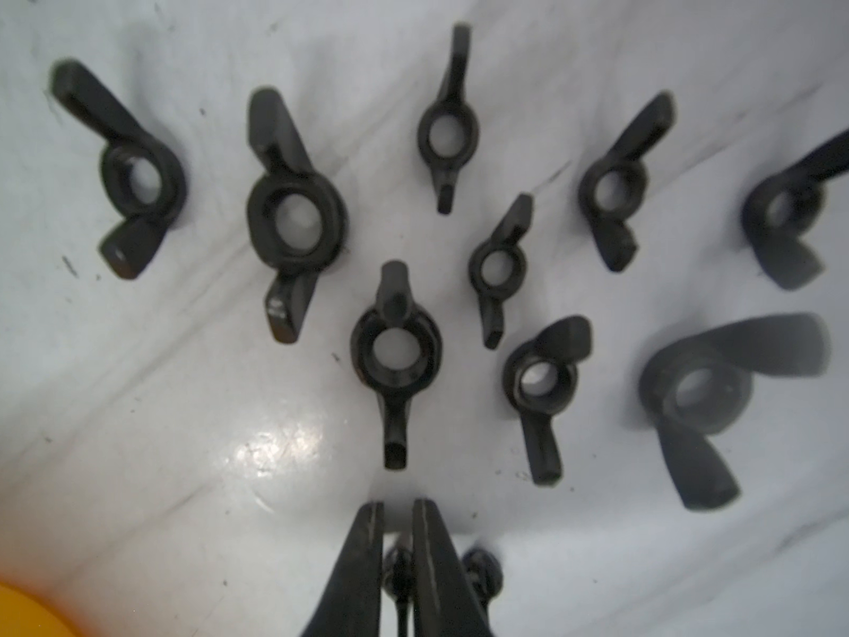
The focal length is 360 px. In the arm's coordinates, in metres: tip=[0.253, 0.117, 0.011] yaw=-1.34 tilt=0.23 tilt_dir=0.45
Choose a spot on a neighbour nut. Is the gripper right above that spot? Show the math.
Neighbour nut: pixel (395, 418)
Going straight down, the gripper lands at: (403, 518)
Error right in the picture ~ -0.002 m
Error up in the picture ~ 0.035 m
Picture right, in the arm's axes = (cos(yaw), sin(yaw)) = (cos(-1.34), sin(-1.34)) = (0.229, -0.973)
Picture up, in the arm's axes = (-sin(yaw), cos(yaw)) = (0.973, 0.229)
Move = error right * picture right + error up * picture up = -0.002 * (0.229, -0.973) + 0.035 * (0.973, 0.229) = (0.034, 0.010) m
Goal = tip + move = (0.253, 0.117) + (0.034, 0.010) = (0.287, 0.127) m
Distance to move = sqrt(0.034**2 + 0.010**2) = 0.035 m
Lined up (within 0.02 m)? 0.035 >= 0.02, so no
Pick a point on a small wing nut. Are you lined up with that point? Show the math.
Small wing nut: pixel (399, 567)
Going straight down, the gripper lands at: (403, 518)
Error right in the picture ~ -0.001 m
Error up in the picture ~ -0.013 m
Picture right, in the arm's axes = (cos(yaw), sin(yaw)) = (cos(-1.34), sin(-1.34)) = (0.229, -0.973)
Picture up, in the arm's axes = (-sin(yaw), cos(yaw)) = (0.973, 0.229)
Move = error right * picture right + error up * picture up = -0.001 * (0.229, -0.973) + (-0.013) * (0.973, 0.229) = (-0.013, -0.002) m
Goal = tip + move = (0.253, 0.117) + (-0.013, -0.002) = (0.240, 0.115) m
Distance to move = sqrt((-0.013)**2 + (-0.002)**2) = 0.013 m
Lined up (within 0.02 m)? 0.013 < 0.02, so yes
